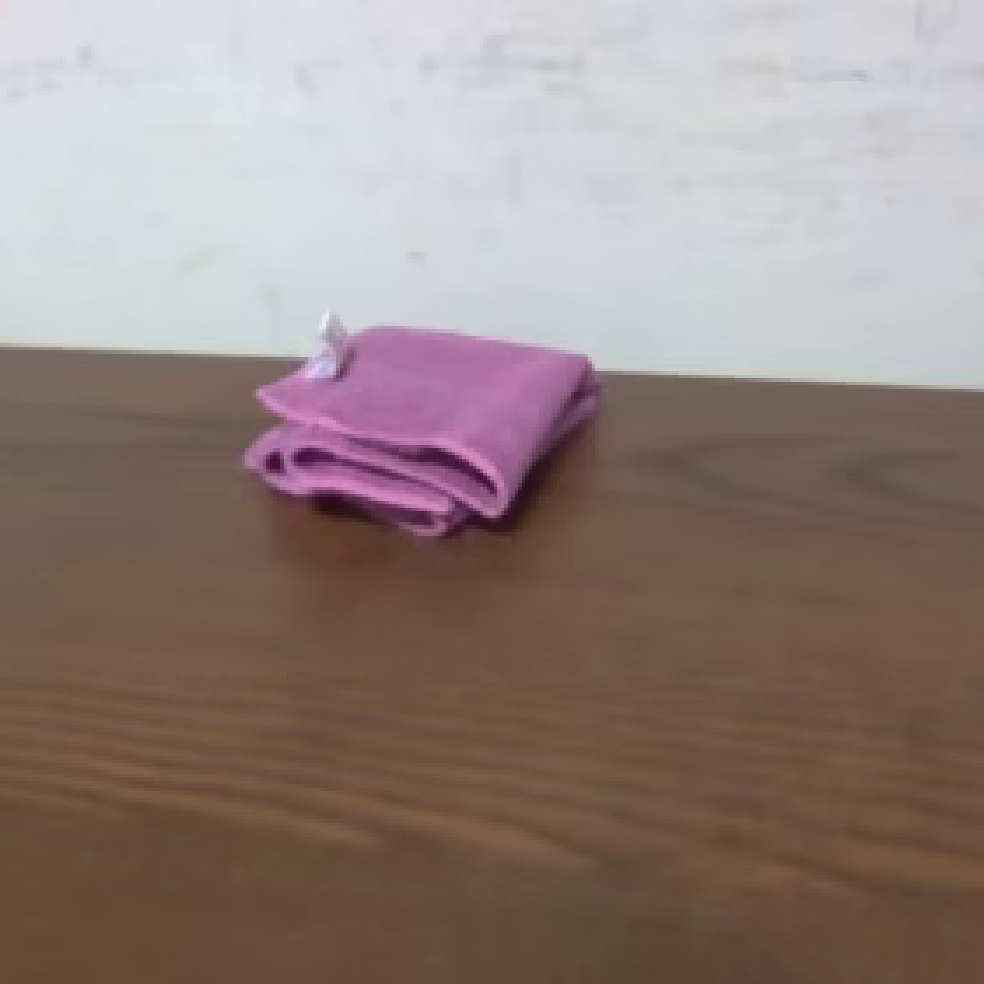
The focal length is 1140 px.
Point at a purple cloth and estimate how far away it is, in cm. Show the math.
Pixel: (414, 439)
Opposite edges: (265, 405), (545, 451)
Span in pixels = √((545 - 265)² + (451 - 405)²) = 284 px
Physical span ≈ 11.7 cm
Depth = focal length × physical span / span in pixels = 1140 × 11.7 / 284 = 47.0 cm
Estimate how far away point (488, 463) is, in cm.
45.0
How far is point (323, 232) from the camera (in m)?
0.631
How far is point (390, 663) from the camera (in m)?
0.402
